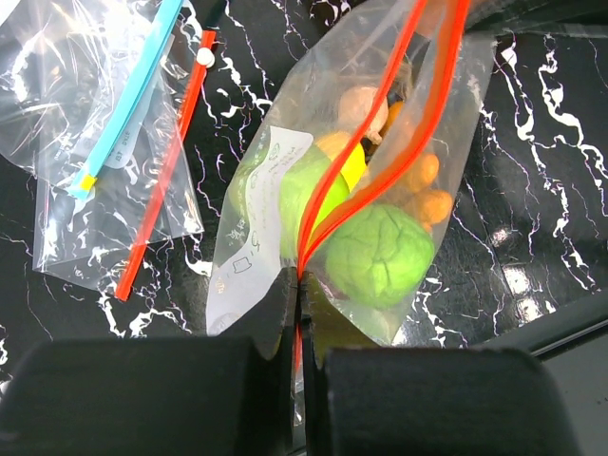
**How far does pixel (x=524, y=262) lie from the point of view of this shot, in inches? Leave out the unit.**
14.5

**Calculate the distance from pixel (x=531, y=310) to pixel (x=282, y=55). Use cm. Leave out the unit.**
35.3

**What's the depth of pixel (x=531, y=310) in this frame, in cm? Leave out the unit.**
36.8

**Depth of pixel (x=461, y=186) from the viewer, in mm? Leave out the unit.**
365

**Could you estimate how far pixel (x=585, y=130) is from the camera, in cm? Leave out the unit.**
37.1

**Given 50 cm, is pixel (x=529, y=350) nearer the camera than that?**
yes

